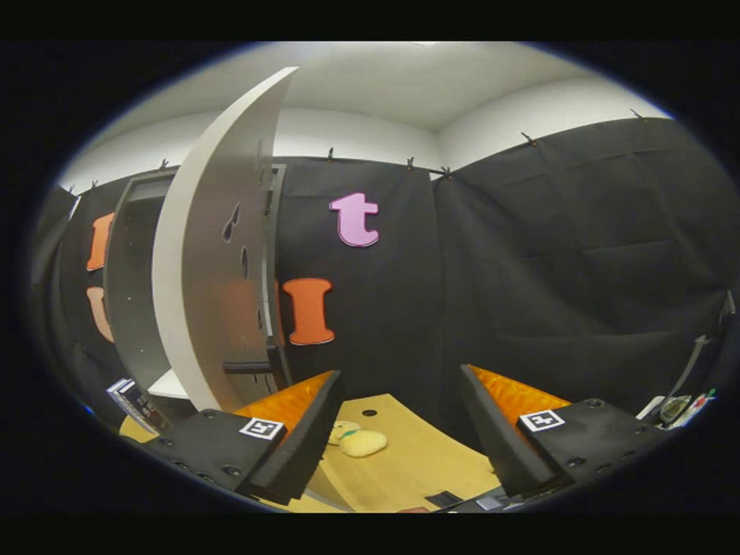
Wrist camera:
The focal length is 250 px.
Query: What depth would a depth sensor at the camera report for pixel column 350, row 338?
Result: Looks like 100.9 cm.
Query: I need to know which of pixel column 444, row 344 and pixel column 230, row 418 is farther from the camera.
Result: The farther one is pixel column 444, row 344.
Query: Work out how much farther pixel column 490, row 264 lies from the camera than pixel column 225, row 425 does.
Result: 90.2 cm farther.
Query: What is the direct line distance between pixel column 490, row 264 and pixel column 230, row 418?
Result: My estimate is 106.6 cm.
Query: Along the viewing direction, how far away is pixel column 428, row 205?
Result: Roughly 118.4 cm from the viewpoint.
